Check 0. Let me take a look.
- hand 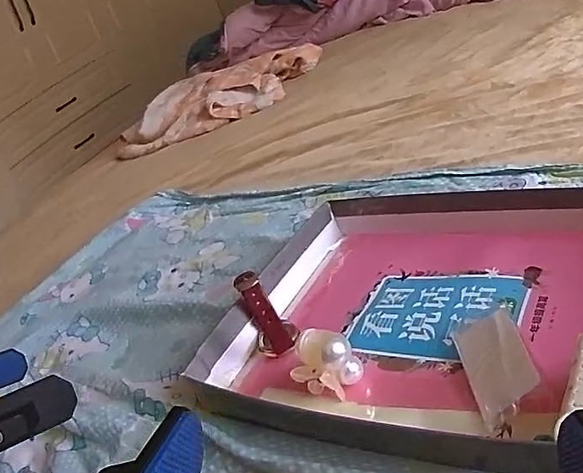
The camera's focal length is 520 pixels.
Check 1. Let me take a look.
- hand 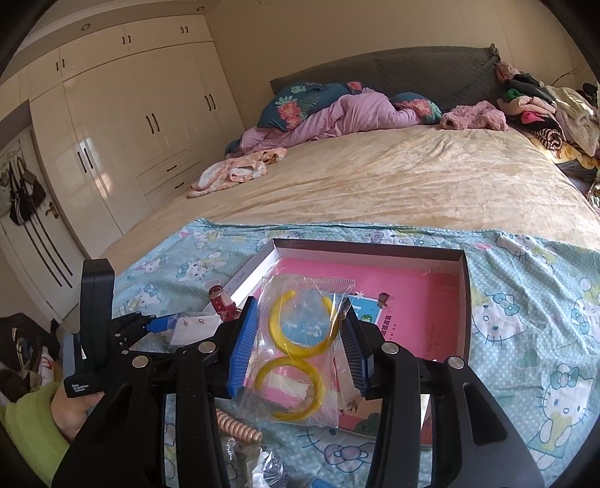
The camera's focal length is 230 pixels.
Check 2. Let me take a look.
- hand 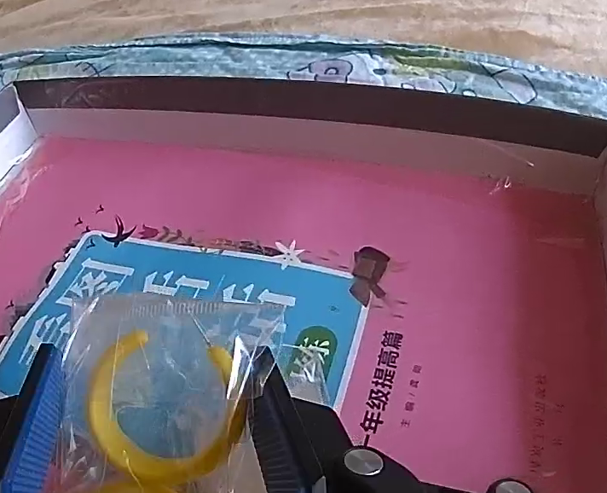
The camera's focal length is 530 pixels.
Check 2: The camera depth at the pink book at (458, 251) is 19.1 centimetres.
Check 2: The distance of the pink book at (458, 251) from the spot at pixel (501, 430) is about 6.9 centimetres.
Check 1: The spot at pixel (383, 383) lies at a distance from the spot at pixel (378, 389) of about 0.2 centimetres.
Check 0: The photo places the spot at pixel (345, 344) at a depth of 31.2 centimetres.
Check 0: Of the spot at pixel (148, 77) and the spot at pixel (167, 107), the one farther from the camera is the spot at pixel (148, 77).
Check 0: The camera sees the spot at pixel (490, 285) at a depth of 34.8 centimetres.
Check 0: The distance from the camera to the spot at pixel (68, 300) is 64.4 centimetres.
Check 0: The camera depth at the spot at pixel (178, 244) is 63.8 centimetres.
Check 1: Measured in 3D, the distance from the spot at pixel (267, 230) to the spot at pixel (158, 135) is 214.3 centimetres.
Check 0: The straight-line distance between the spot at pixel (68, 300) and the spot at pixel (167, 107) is 69.8 centimetres.
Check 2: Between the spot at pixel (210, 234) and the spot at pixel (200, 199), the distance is 2.2 centimetres.
